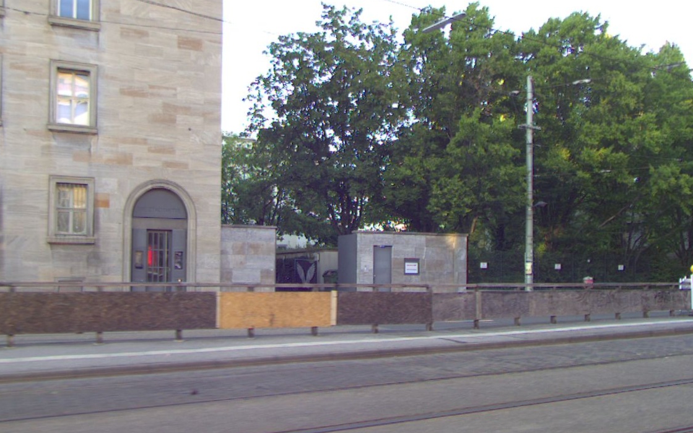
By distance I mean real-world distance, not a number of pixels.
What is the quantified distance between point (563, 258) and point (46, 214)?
26186 millimetres

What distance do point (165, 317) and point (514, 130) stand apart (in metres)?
29.4

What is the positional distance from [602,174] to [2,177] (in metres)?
27.8

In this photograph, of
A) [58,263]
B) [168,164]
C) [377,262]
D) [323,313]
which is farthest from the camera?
[377,262]

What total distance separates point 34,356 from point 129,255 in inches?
618

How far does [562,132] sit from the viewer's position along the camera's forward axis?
34490mm

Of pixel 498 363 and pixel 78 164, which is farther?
pixel 78 164

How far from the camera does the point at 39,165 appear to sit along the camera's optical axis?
2189 centimetres

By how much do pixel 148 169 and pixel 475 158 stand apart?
15462 mm

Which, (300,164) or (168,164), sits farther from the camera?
(300,164)

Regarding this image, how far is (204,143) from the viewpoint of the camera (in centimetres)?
2478

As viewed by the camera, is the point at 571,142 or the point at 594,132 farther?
the point at 571,142

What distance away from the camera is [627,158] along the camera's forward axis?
3624cm

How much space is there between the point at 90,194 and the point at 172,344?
1475 centimetres

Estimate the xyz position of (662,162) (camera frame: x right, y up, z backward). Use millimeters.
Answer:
(15214, 2425, -31397)

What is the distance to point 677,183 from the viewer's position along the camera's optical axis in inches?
1210

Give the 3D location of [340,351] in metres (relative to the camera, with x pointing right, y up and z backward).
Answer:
(-0.10, -2.16, -10.06)

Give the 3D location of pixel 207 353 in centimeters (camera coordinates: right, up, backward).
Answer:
(-211, -199, -897)

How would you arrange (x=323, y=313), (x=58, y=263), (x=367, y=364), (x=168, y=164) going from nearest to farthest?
(x=367, y=364)
(x=323, y=313)
(x=58, y=263)
(x=168, y=164)

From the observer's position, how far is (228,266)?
82.8 ft

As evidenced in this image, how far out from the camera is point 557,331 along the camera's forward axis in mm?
13153

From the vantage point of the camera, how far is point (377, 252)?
93.6 ft

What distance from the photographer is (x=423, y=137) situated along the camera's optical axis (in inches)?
1209
